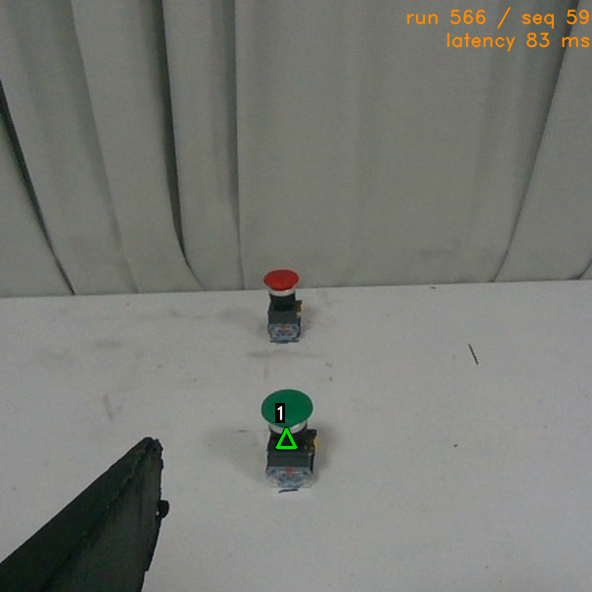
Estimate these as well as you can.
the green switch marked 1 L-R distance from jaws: left: 3.1 centimetres
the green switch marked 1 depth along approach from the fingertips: 22.4 centimetres
